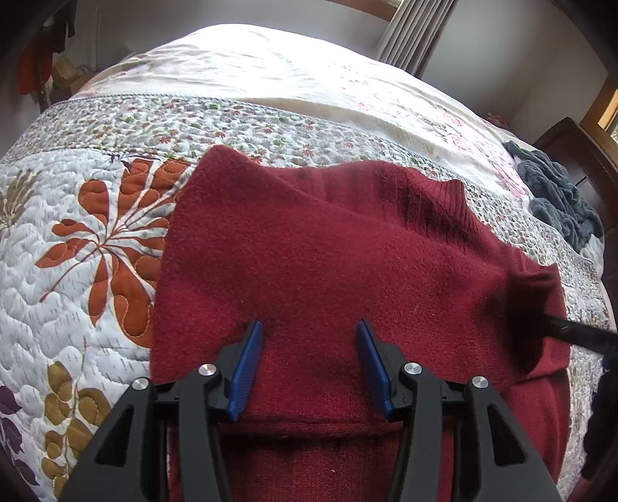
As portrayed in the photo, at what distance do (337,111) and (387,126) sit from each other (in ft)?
0.286

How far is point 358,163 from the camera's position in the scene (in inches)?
8.09

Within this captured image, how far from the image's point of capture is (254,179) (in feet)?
0.470

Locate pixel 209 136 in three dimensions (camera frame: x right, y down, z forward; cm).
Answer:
(-10.5, -13.1, 20.7)

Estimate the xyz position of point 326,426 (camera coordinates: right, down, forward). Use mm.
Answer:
(8, 74, 88)

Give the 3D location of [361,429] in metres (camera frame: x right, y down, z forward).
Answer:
(0.025, 0.080, 0.090)

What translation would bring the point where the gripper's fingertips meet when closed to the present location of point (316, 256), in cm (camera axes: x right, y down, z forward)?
(0.4, -3.8, 0.4)

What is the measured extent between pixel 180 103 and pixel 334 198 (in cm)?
26.1

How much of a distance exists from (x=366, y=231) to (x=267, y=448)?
143 mm

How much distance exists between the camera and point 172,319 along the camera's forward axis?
0.313ft

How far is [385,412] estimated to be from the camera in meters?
0.063

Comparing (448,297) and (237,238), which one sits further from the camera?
(448,297)

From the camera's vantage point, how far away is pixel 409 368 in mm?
73

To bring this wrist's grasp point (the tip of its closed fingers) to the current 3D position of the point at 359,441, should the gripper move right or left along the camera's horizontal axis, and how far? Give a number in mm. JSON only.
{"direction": "right", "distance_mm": 25}

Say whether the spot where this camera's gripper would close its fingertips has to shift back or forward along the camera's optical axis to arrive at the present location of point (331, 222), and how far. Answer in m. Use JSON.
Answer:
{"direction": "forward", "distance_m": 0.023}

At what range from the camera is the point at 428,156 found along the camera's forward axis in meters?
0.336

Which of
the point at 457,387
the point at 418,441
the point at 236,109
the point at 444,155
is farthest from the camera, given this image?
the point at 444,155

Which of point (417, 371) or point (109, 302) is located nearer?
point (417, 371)

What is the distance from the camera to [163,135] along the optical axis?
185 millimetres

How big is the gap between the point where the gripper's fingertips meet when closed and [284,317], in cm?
2.2

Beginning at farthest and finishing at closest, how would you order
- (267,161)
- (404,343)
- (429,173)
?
(429,173) → (267,161) → (404,343)

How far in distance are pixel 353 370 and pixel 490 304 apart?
0.457 feet

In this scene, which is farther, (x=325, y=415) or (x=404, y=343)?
(x=404, y=343)

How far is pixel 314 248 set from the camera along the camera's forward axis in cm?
13.7

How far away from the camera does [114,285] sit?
10.6 centimetres

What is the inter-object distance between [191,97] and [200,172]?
0.238m

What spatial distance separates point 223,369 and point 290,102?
0.343m
